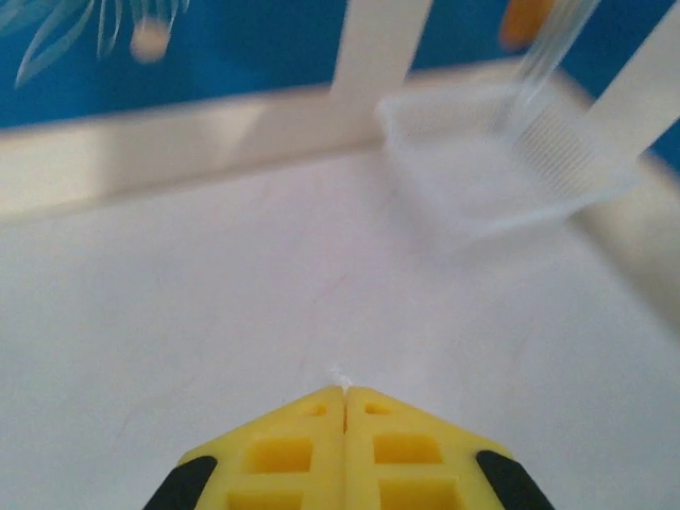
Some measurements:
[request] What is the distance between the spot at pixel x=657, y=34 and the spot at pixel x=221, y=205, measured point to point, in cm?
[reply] 65.3
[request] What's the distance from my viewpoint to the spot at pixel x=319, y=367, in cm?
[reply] 48.5
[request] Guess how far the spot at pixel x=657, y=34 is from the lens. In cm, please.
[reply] 57.8
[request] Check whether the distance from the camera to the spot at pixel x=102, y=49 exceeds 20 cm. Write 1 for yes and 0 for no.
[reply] 1
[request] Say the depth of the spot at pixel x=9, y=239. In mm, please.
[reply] 504
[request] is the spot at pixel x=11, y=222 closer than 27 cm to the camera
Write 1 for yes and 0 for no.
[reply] 0
